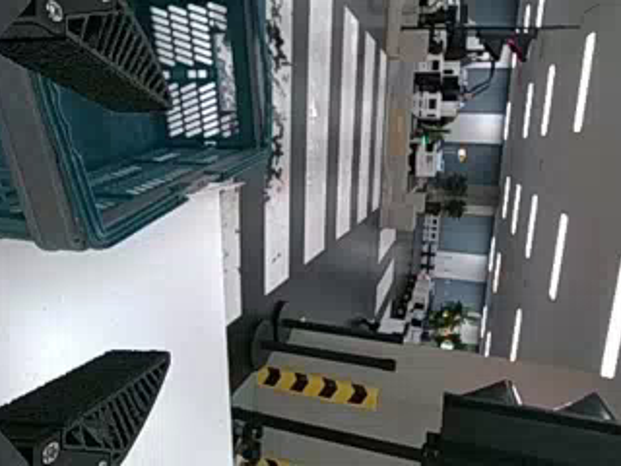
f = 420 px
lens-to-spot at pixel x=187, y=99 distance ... 0.54 meters
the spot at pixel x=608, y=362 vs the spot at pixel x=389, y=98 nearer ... the spot at pixel x=608, y=362
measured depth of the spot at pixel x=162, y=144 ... 0.57 meters
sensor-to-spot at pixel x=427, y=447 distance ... 1.68 meters
